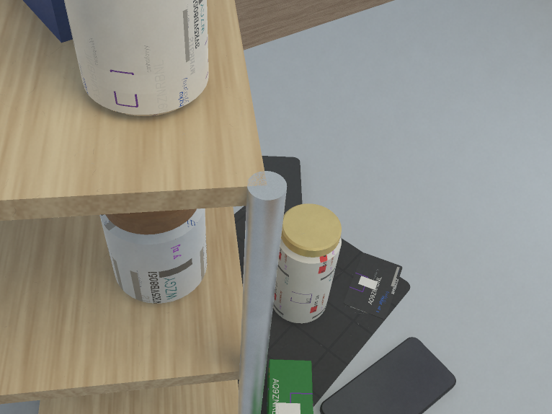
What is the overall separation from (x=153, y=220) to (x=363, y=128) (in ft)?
1.996

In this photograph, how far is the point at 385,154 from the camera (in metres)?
0.894

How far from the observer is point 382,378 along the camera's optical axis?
643 mm

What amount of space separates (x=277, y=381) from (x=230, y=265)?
180 mm

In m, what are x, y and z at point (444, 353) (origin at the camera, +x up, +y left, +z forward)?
(-0.171, -0.197, 0.677)

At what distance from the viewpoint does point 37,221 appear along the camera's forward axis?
501 millimetres

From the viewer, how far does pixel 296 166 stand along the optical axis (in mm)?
852

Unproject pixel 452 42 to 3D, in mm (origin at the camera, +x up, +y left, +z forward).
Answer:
(315, -337, 1115)

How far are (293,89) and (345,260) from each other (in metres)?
0.358

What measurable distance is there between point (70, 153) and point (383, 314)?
1.656ft

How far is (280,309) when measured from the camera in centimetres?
67.7

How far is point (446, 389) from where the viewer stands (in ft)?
2.099

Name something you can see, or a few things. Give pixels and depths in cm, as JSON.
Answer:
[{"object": "jar", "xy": [306, 262], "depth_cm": 59.4}, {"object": "phone", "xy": [391, 389], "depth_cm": 63.6}, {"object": "card", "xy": [373, 285], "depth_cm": 73.1}]

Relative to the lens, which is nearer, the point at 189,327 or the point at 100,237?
the point at 189,327

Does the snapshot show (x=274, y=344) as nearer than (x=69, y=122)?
No

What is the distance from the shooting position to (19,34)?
344mm

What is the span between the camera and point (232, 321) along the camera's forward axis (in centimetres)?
44.9

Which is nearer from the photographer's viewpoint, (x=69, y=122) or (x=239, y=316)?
(x=69, y=122)
